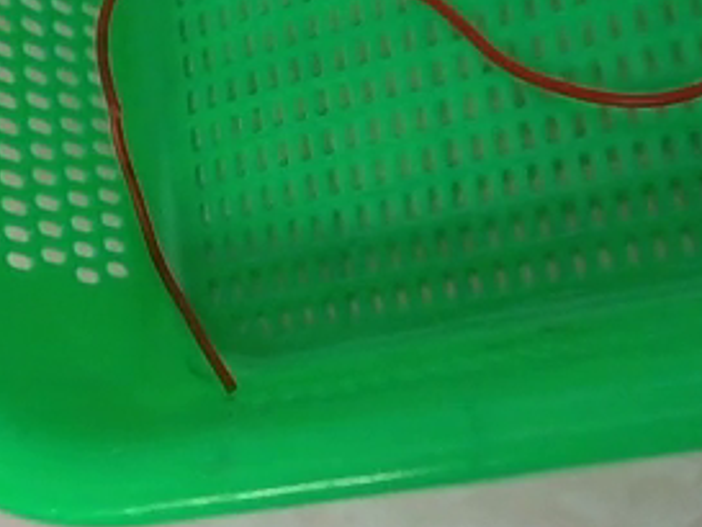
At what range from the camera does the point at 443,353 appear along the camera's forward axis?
0.261m

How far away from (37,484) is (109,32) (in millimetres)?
155

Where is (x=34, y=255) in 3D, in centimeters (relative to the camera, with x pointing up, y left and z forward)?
(0.2, 7.9, 24.9)

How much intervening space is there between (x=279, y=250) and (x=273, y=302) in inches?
0.57

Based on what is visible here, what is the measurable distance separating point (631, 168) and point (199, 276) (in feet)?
0.393

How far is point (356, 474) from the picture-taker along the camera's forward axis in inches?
6.67

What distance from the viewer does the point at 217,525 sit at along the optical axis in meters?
0.275

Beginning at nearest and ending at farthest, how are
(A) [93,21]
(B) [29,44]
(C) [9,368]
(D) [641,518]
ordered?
1. (C) [9,368]
2. (D) [641,518]
3. (B) [29,44]
4. (A) [93,21]

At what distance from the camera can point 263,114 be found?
0.293m

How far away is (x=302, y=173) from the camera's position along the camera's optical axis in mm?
286

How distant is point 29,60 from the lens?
0.267 metres

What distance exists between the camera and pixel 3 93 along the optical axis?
25.5 cm

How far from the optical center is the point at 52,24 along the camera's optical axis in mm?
278

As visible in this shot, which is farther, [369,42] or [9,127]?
[369,42]

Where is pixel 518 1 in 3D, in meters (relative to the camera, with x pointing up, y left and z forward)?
(0.070, -0.044, 0.279)

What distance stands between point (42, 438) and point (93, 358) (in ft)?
0.198

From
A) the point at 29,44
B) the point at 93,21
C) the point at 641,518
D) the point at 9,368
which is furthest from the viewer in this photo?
the point at 93,21

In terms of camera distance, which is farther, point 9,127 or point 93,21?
point 93,21

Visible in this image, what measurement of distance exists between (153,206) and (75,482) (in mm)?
122

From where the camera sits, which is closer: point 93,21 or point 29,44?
point 29,44

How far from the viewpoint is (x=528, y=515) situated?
25.4 cm

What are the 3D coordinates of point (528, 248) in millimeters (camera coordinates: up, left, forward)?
(4, -45, 265)

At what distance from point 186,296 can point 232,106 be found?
0.187 feet
